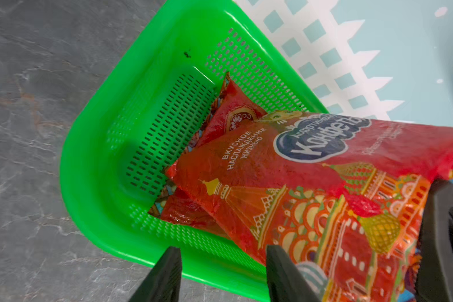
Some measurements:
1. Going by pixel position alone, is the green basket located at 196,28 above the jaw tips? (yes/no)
yes
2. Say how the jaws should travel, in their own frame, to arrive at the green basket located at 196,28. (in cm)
left 3.0 cm, up 10.6 cm and forward 21.5 cm
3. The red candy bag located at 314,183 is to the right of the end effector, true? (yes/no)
yes
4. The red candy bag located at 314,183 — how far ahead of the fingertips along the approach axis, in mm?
53 mm
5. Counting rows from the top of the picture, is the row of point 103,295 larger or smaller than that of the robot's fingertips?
larger
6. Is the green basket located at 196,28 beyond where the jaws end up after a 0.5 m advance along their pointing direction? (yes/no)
no
